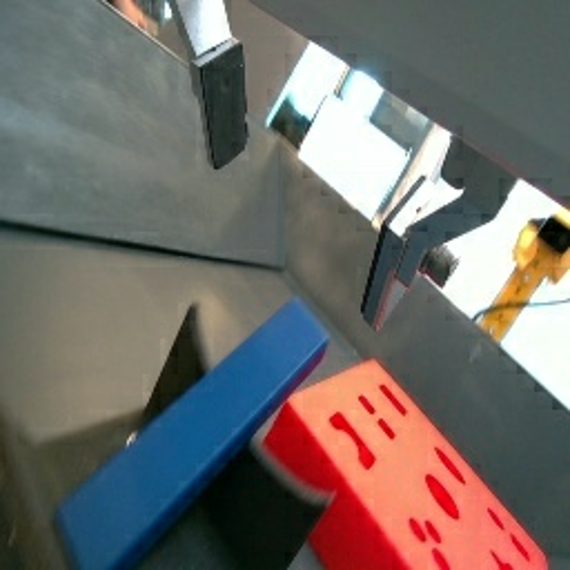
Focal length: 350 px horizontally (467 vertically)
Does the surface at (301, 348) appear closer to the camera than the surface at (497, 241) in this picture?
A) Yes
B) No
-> A)
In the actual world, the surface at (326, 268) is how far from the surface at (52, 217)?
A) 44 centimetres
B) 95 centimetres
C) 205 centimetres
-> A)
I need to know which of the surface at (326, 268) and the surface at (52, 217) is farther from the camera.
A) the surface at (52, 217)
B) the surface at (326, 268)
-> B)
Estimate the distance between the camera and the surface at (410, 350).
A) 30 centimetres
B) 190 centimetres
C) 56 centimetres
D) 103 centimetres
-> C)
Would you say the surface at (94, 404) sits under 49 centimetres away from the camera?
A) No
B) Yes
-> B)
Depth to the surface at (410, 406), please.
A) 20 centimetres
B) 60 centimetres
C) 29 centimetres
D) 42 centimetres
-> D)
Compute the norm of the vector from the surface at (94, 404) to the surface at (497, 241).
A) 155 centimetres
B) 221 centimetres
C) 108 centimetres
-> B)
